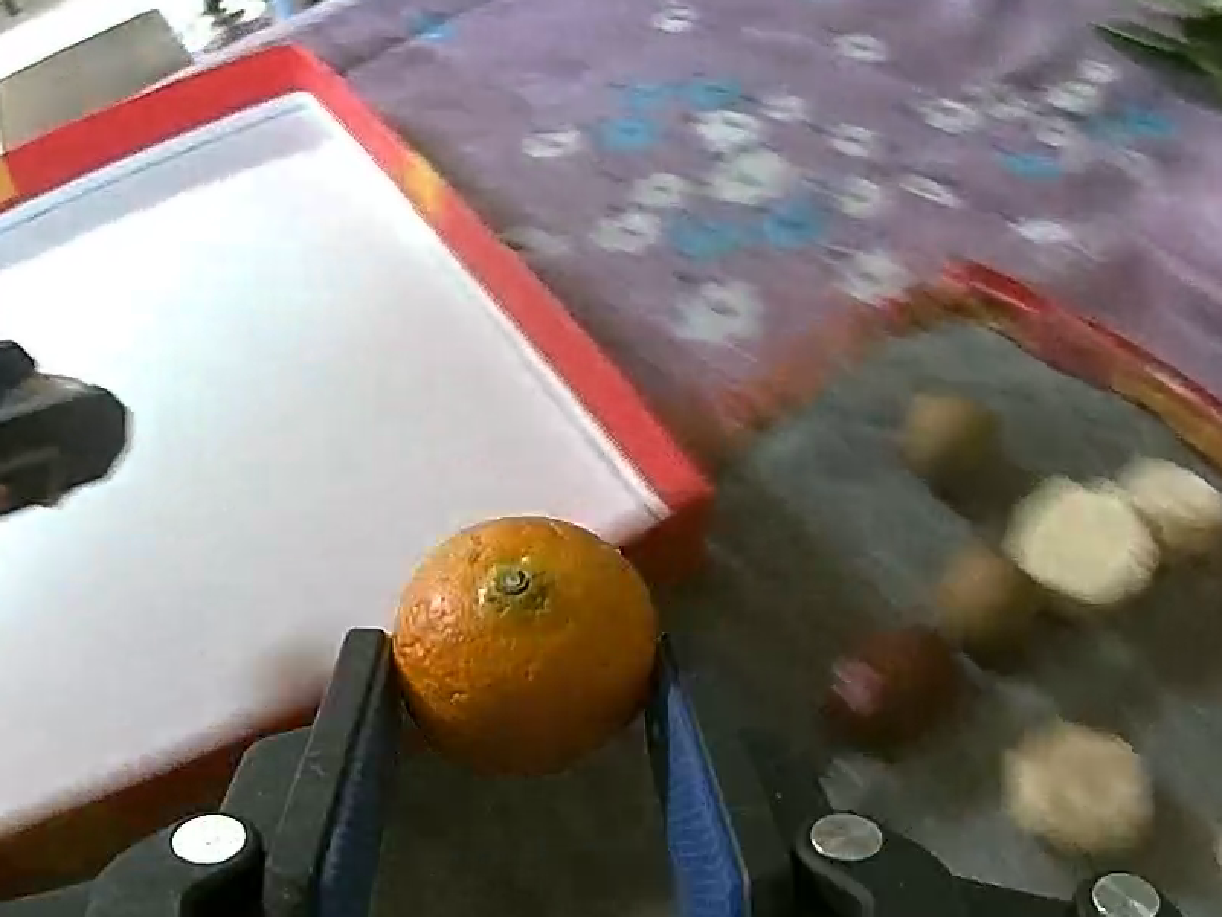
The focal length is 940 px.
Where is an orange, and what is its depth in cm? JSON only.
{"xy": [527, 629], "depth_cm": 10.7}
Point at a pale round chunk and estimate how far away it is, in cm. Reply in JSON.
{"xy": [1086, 546], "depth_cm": 16.9}
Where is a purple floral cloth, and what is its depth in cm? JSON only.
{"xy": [739, 112], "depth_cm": 32.0}
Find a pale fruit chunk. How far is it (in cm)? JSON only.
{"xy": [1077, 788], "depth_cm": 14.2}
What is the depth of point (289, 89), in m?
0.351
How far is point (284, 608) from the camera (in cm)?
19.9
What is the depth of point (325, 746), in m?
0.092
